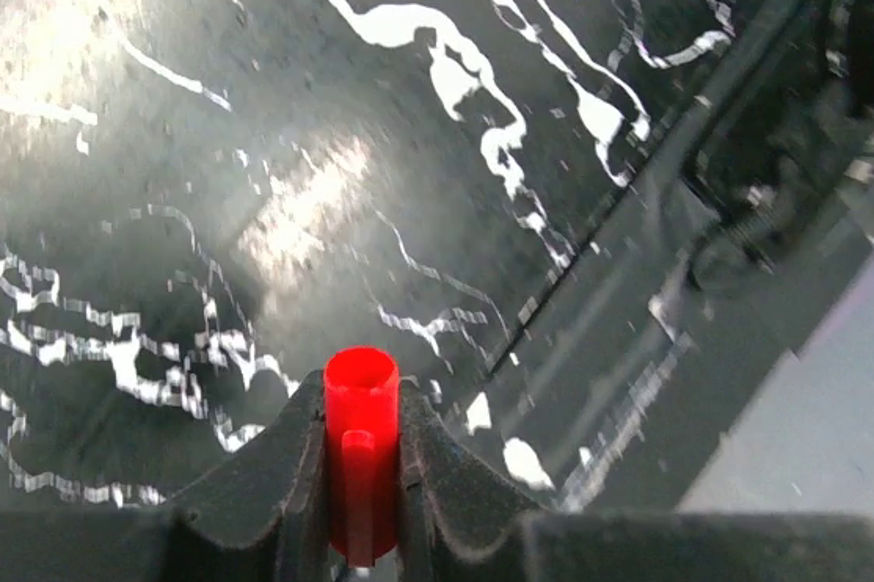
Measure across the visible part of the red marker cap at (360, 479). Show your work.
Real size ≈ 3.7 cm
Edge pixels: (360, 347), (360, 565)
Size in the image = 565 − 347 = 218 px
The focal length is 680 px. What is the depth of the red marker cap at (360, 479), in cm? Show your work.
Depth = focal length × real size / size in the image = 680 × 3.7 / 218 = 11.5 cm
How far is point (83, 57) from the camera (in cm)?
19.1
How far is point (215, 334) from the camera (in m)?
0.22
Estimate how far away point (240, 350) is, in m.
0.22
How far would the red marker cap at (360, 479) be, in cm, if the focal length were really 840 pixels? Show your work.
Depth = focal length × real size / size in the image = 840 × 3.7 / 218 = 14.3 cm
